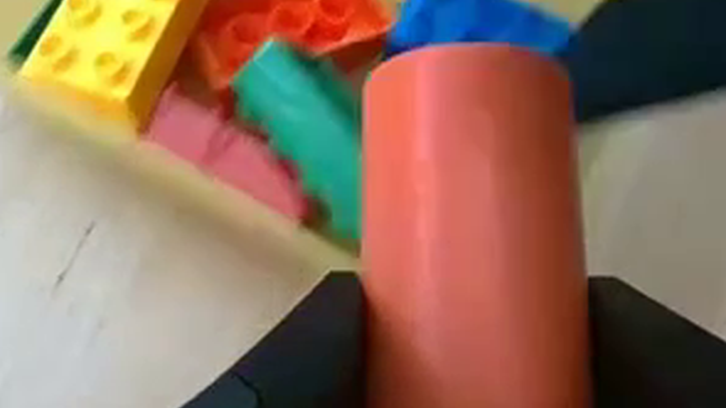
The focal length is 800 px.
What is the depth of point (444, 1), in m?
0.25
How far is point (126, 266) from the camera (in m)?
0.26
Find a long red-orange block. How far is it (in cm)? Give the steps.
Position in the image: (476, 306)
Edges: (365, 301), (587, 298)
Size in pixels = sqrt((587 - 365)^2 + (301 - 298)^2) = 222 px
Physical size ≈ 2.6 cm
Distance from the camera = focal length * physical size / size in pixels = 800 * 2.6 / 222 = 9.4 cm
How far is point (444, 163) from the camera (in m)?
0.10
